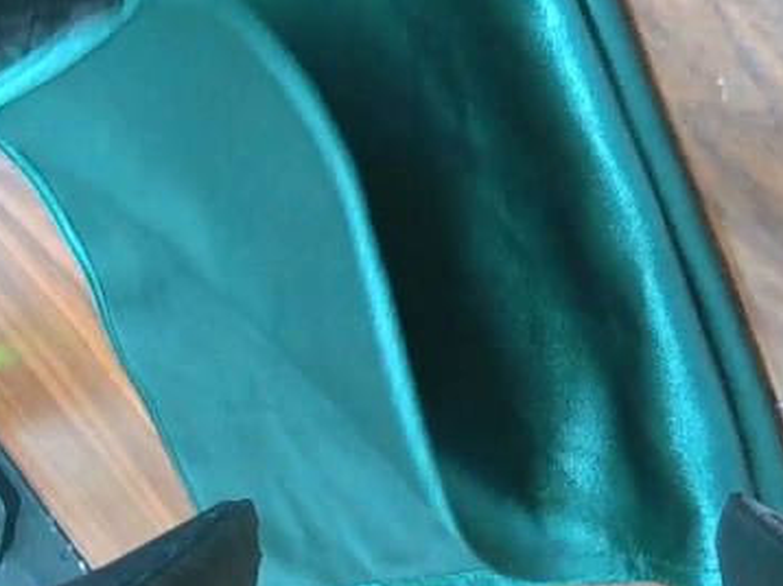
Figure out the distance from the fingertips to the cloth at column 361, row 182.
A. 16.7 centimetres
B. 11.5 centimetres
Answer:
B.
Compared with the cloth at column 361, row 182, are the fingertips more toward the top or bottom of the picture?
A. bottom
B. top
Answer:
A.
